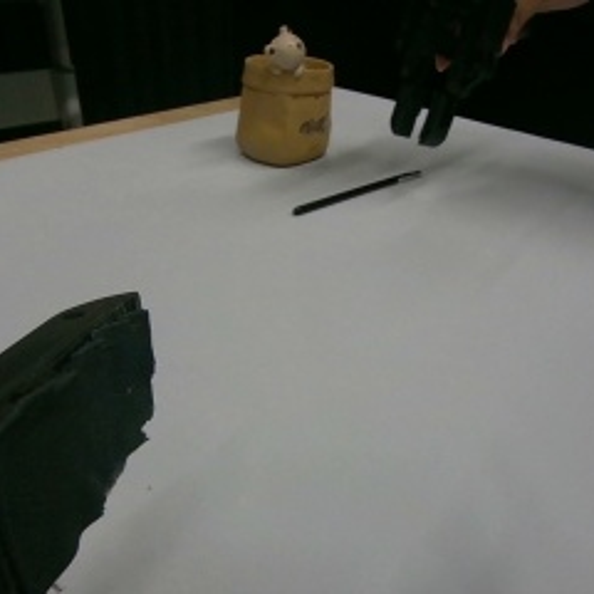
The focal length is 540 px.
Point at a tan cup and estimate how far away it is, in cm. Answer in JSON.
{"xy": [285, 100], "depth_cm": 42.9}
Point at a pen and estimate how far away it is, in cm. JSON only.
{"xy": [399, 179], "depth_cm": 45.5}
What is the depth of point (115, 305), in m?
0.084
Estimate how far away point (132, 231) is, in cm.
33.7
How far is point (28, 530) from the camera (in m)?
0.061
